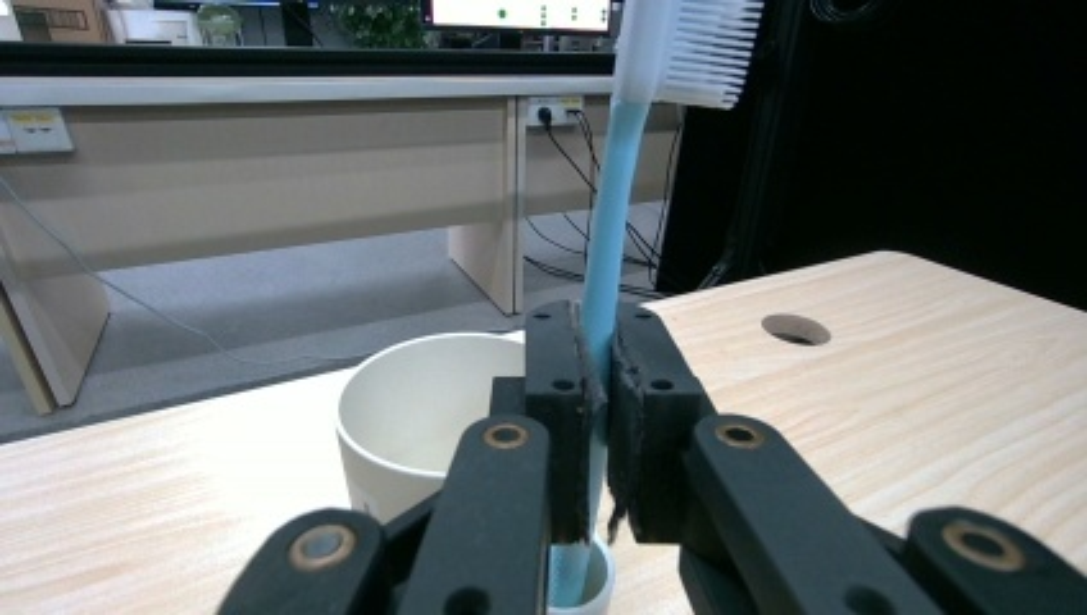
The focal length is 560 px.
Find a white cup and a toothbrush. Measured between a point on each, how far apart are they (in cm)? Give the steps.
White cup: at (416, 390), depth ≈ 19.8 cm
Toothbrush: at (685, 44), depth ≈ 8.8 cm
Gap in the image plane ≈ 9.8 cm
Depth gap = 19.8 − 8.8 = 11.0 cm
Total distance = √(gap in the image plane² + depth gap²) = √(9.8² + 11.0²) = 14.7 cm
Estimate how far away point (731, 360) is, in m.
0.382
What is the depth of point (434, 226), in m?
1.584
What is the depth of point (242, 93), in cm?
112.9
